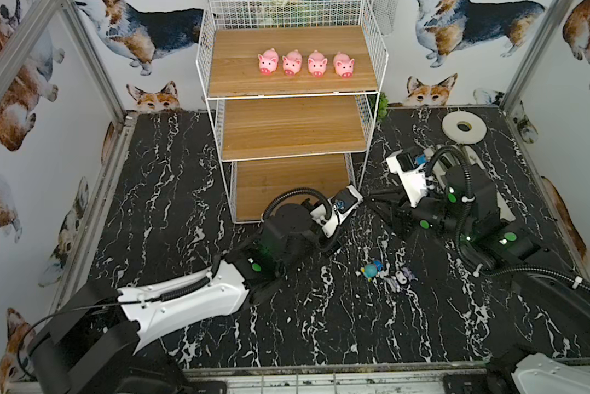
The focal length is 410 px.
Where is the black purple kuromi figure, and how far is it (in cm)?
(403, 277), 87.9 cm
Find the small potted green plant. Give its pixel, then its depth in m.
(383, 101), 1.053 m
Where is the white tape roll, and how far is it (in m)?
(460, 125), 1.199 m
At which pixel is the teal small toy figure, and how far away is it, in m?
(370, 270), 0.899 m
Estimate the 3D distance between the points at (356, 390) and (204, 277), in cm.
43.4
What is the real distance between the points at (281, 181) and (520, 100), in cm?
76.7
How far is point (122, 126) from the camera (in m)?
1.248
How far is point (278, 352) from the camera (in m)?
0.814
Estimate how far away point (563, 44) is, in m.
1.028
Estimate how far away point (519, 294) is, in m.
0.551
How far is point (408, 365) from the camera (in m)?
0.815
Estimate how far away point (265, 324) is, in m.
0.847
